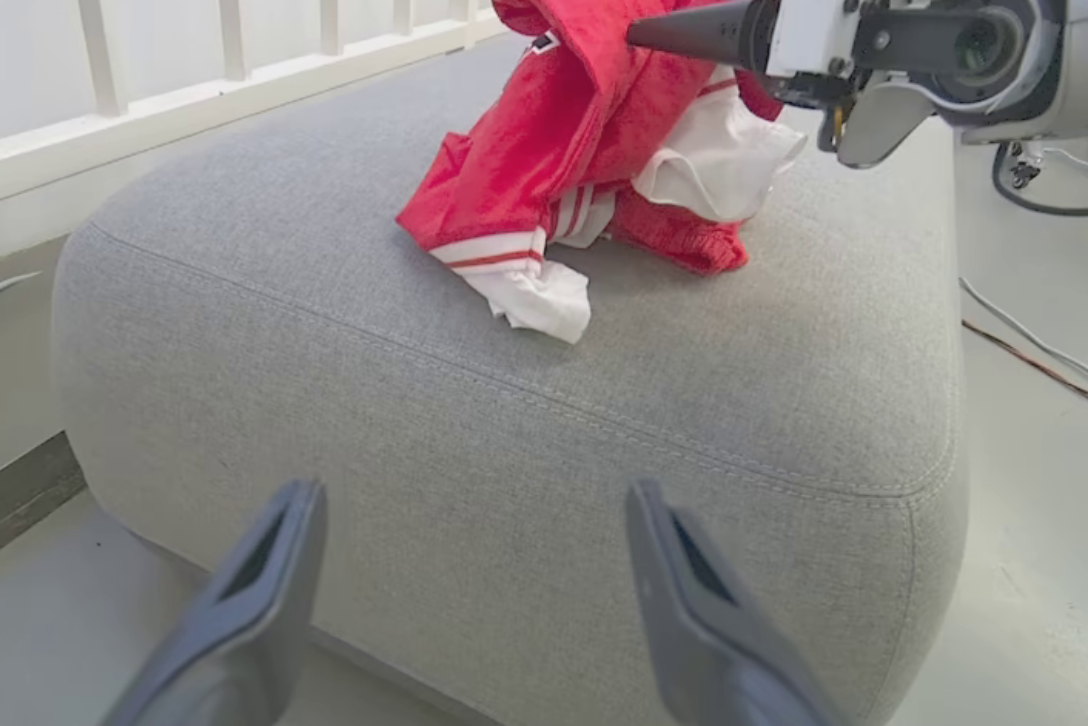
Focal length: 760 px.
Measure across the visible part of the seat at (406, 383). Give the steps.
Actual span: about 49.8 cm
Opposite edges: (54, 306), (966, 506)
Apparent span = sqrt((966 - 54)^2 + (506 - 306)^2) = 934 px
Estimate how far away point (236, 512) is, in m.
0.445
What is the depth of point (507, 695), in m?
0.424
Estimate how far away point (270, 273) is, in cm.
39.5
